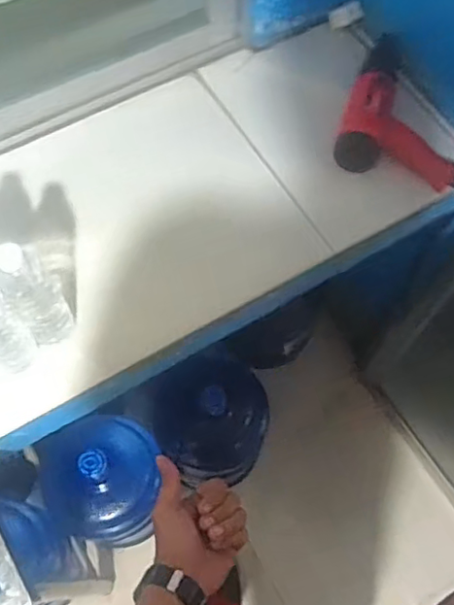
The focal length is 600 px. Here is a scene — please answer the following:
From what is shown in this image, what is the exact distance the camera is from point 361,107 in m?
0.96

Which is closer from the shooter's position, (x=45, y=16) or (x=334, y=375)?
(x=45, y=16)

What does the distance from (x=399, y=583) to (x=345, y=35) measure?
4.340ft

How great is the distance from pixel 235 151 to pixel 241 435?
0.62 metres

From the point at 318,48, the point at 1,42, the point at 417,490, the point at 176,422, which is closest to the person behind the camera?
the point at 1,42

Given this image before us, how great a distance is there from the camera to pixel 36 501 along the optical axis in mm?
1353

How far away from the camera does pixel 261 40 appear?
108.7cm

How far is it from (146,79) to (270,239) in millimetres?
351

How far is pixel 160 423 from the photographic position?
1317 mm

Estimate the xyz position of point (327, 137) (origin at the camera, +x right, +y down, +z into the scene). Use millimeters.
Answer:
(157, -257, 961)

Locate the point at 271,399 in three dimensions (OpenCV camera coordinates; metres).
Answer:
(0.123, 0.270, 1.634)

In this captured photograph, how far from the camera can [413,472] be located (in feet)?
5.44

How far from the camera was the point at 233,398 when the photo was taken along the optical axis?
1.29 meters

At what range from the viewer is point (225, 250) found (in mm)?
963

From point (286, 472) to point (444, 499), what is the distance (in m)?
0.45

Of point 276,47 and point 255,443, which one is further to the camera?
point 255,443

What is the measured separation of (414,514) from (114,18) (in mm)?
1403

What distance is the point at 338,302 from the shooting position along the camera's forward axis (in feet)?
5.49

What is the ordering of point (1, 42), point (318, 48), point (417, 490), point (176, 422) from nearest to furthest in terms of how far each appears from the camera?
point (1, 42) → point (318, 48) → point (176, 422) → point (417, 490)

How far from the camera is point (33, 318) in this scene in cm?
75.4

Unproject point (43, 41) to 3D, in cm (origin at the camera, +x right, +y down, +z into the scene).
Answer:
(-27.6, -39.1, 93.2)

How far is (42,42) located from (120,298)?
1.322ft

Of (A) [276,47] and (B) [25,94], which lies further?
(A) [276,47]
